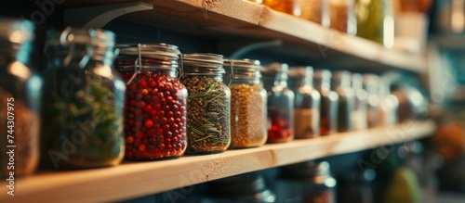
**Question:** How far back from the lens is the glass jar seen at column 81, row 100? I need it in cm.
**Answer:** 77.7

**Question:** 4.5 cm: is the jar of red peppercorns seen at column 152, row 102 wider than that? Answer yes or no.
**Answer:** yes

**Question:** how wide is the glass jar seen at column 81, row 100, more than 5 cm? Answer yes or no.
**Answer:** yes

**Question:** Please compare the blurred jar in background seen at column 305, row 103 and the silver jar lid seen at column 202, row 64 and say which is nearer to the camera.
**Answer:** silver jar lid

